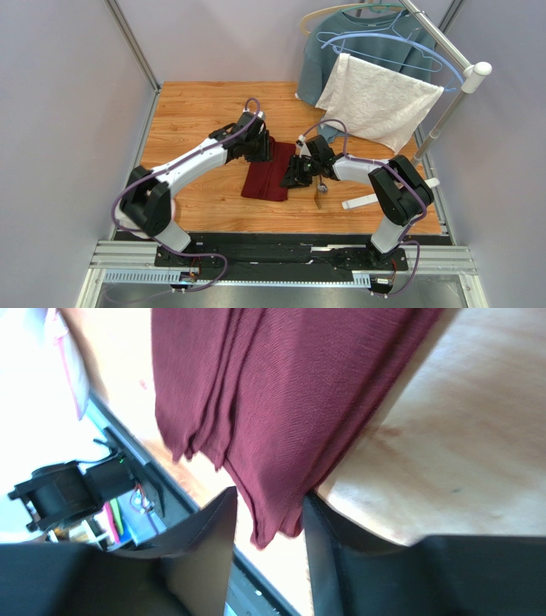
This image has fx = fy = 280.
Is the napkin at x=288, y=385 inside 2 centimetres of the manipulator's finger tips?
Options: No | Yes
No
